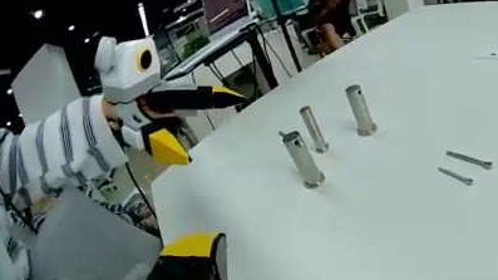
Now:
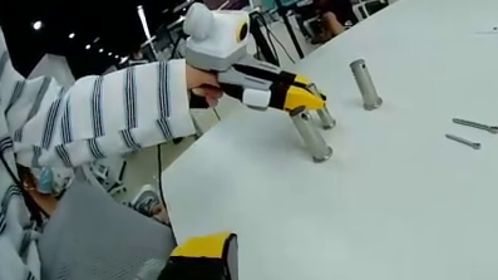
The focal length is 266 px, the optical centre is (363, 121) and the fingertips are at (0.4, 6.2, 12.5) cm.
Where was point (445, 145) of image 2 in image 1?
[438, 178]
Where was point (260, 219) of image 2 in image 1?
[253, 236]
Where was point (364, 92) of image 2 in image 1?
[358, 117]
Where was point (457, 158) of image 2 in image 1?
[450, 192]
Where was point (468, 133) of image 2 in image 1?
[461, 168]
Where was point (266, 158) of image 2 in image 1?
[259, 178]
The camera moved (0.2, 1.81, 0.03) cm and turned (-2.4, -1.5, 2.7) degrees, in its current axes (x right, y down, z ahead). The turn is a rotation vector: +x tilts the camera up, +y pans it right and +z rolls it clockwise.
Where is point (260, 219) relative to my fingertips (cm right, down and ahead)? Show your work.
Match in image 1: (253, 236)
Lens distortion: too large to triangulate
Estimated depth ≈ 25.0 cm
Right of the camera ≈ -10.8 cm
Down from the camera ≈ 10.2 cm
From the fingertips = (right, down, depth) − fingertips = (-10.8, 10.2, 25.0) − (0.4, 6.2, 12.5) = (-11.2, 4.0, 12.5) cm
If I closed now, would that point be between the fingertips? no
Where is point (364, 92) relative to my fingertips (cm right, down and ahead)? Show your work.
Match in image 1: (358, 117)
Lens distortion: small
Without the rotation = (358, 117) rotated by (2.4, 1.5, -2.7) degrees = (365, 106)
Shift in y = 106 − 92 = 14 px
Pixels from centre = 106 − 121 = -15 px
Depth = (focal length × move down − pixels from centre × move ahead) ÷ shift = (266 × 1.81 − (-15) × 0.03) ÷ 14 = (481.46 − (-0.45)) ÷ 14 = 481.91 ÷ 14 = 34.4 cm
Right of the camera = (x − centre x) × depth ÷ focal length = (364 − 363) × 34.4 ÷ 266 = 0.1 cm
Down from the camera = (y − centre y) × depth ÷ focal length = (92 − 121) × 34.4 ÷ 266 = -3.8 cm
From the fingertips = (right, down, depth) − fingertips = (0.1, -3.8, 34.4) − (0.4, 6.2, 12.5) = (-0.3, -10.0, 21.9) cm
If I closed now, would that point be between the fingertips? no
